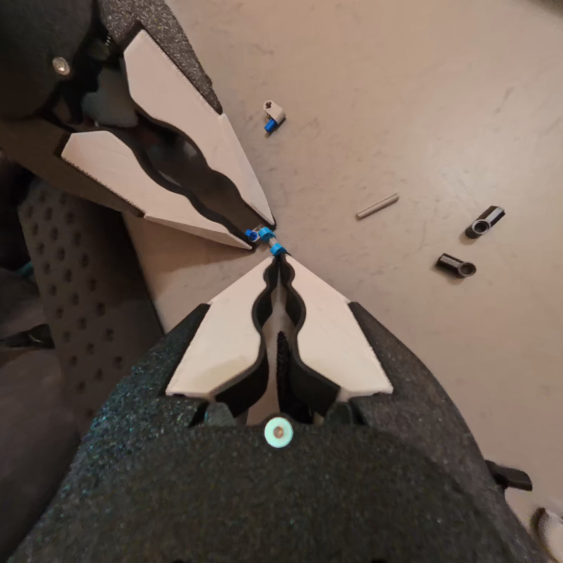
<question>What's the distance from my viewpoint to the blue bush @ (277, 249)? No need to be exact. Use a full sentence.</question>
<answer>The blue bush @ (277, 249) sits 15cm from the camera.</answer>
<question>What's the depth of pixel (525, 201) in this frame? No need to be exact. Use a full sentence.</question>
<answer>The distance between the camera and pixel (525, 201) comes out to 11cm.</answer>
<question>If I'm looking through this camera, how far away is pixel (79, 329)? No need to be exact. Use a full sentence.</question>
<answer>The camera sees pixel (79, 329) at a depth of 18cm.</answer>
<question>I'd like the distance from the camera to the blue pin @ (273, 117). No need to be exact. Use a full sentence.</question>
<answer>The blue pin @ (273, 117) sits 16cm from the camera.</answer>
